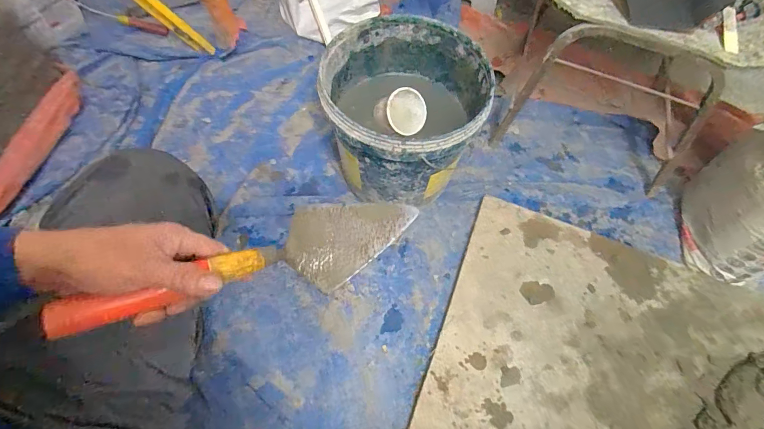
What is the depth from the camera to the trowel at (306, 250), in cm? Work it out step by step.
Edges: (44, 305), (390, 245)
True size across the line of sight: about 37.5 cm
Size in the image = sqrt((390 - 44)^2 + (305 - 245)^2) = 351 px
Focal length: about 380 px
Depth = focal length * true size / size in the image = 380 * 37.5 / 351 = 40.6 cm
